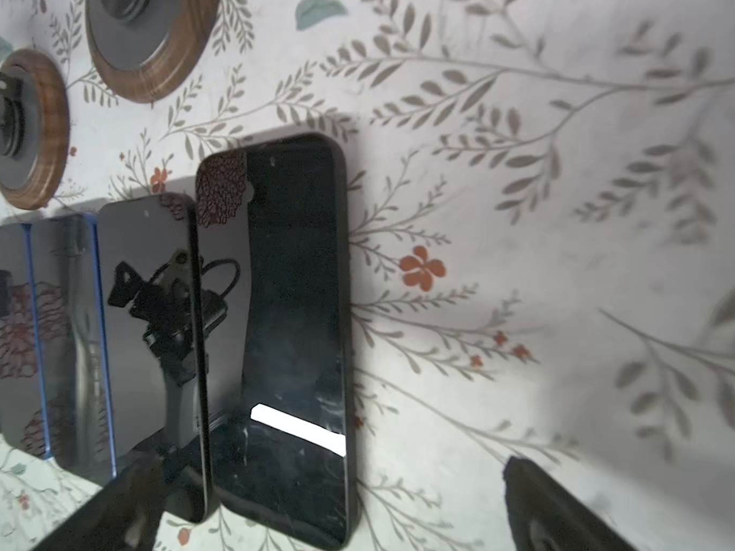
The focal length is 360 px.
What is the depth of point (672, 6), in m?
0.090
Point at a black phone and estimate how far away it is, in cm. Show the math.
Pixel: (283, 450)
Endpoints: (271, 141), (286, 533)
Size in pixels = sqrt((286 - 271)**2 + (533 - 141)**2) = 392 px
Real size ~ 14.7 cm
Distance = focal length * real size / size in pixels = 360 * 14.7 / 392 = 13.5 cm
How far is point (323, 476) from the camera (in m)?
0.137
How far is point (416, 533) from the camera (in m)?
0.128
